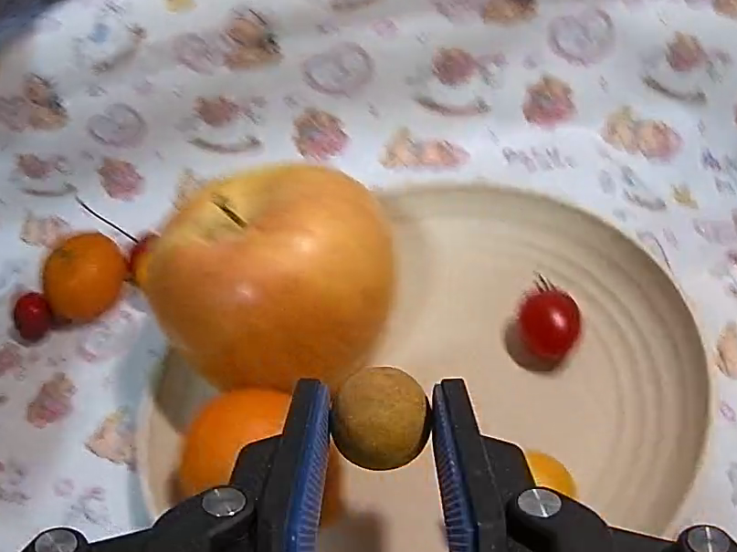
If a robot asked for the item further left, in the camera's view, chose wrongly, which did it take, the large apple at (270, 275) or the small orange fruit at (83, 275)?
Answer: the large apple
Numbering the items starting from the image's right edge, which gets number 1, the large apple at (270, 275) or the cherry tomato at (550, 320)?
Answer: the cherry tomato
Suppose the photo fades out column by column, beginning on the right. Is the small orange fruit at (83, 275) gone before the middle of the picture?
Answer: no
